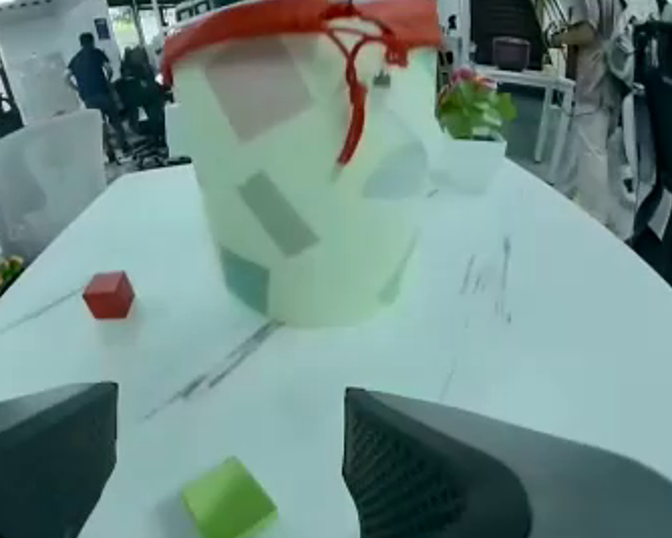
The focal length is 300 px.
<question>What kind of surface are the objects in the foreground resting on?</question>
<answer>They are resting on a white tabletop with dark scuff marks.</answer>
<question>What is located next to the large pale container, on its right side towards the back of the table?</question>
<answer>A potted plant with green leaves is next to the container.</answer>
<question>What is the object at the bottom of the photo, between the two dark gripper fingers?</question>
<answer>A green block</answer>
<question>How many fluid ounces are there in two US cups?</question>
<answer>16 fluid ounces</answer>
<question>How far do you reckon the red block at 111,297 is from the green block at 230,502 in cm?</question>
<answer>17.7 cm</answer>
